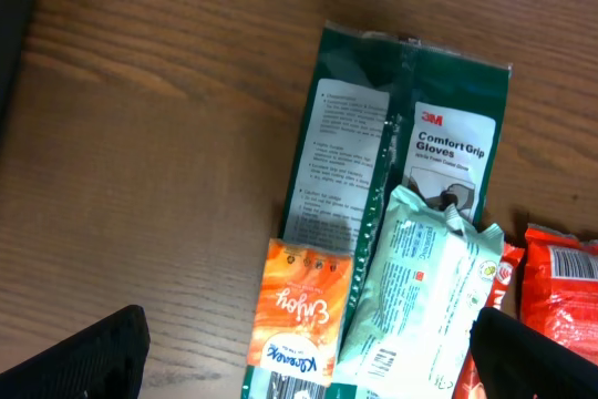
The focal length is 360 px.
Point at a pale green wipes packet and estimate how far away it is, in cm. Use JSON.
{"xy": [435, 259], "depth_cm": 21.1}
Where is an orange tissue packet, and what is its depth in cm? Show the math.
Pixel: (300, 308)
Edge pixels: (288, 375), (313, 249)
Size in the image = √((313 - 288)² + (375 - 249)²) = 128 px
Actual size ≈ 7.1 cm
Distance from the camera = focal length × actual size / size in the image = 360 × 7.1 / 128 = 20.0 cm
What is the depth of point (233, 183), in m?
0.25
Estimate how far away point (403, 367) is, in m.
0.21
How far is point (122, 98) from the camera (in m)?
0.25
